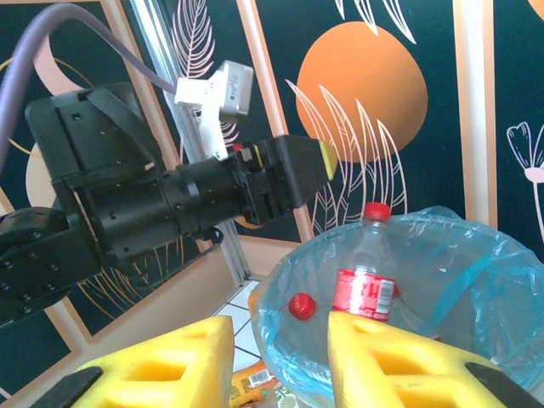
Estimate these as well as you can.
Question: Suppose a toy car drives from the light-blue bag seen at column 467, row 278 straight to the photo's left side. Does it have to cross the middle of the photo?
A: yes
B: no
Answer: A

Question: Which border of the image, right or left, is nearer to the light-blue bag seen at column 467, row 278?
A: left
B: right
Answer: B

